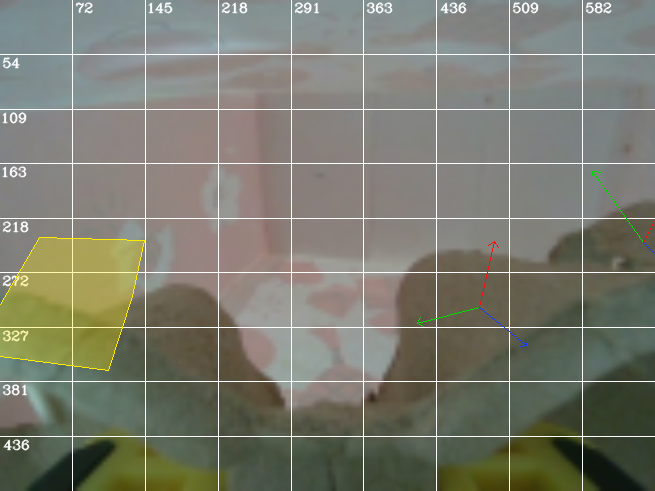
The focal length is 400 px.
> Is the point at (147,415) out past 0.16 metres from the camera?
no
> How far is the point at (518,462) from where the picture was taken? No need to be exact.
0.07 metres
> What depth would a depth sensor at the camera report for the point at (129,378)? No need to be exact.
0.07 metres
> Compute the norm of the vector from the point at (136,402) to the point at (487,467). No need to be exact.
0.06 metres
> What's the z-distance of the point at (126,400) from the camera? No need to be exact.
0.07 metres
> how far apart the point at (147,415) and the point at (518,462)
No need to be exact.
0.07 metres
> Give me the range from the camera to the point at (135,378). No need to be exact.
0.07 metres
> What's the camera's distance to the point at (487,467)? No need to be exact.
0.07 metres
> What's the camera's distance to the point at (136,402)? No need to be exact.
0.07 metres
